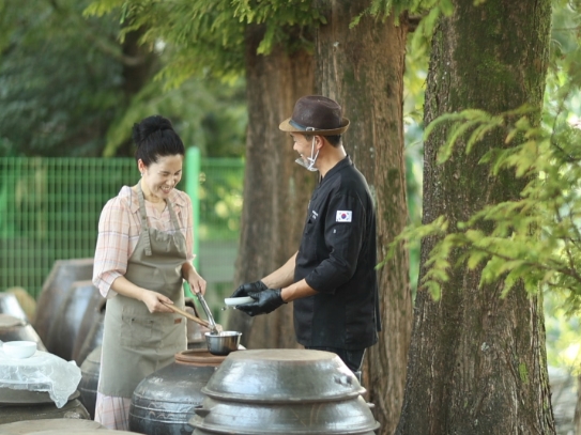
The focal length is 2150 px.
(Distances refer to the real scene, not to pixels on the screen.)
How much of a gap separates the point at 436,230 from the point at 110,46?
23.3 metres

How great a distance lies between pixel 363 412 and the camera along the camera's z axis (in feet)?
28.5

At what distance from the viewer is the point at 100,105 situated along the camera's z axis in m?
32.3

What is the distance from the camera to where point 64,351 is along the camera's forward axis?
17.6 metres

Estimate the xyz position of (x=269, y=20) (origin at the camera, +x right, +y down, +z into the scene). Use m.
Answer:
(-0.15, -1.35, 14.80)

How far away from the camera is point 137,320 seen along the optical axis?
35.7ft

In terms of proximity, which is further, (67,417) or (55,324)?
(55,324)

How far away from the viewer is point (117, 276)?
10529 mm

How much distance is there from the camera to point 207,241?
27.5 metres

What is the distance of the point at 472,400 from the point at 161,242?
5.76 feet

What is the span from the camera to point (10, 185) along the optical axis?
2756cm

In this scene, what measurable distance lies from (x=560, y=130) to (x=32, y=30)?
2123 centimetres

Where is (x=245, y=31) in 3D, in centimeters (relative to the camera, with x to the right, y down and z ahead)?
(-35, -143, 1653)

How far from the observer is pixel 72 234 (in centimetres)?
2747

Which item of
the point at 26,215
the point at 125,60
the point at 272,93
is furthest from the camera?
the point at 125,60

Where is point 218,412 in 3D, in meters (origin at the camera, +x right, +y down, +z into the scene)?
(-0.28, 0.76, 8.44)

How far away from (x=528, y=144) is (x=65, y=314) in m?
10.2

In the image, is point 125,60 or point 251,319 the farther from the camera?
point 125,60

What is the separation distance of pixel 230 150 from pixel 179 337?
73.9 feet

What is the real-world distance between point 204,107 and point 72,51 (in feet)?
7.54

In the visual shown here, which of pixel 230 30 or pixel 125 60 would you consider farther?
pixel 125 60

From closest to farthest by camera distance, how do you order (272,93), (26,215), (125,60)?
(272,93) < (26,215) < (125,60)

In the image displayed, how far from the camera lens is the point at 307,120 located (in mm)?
10187
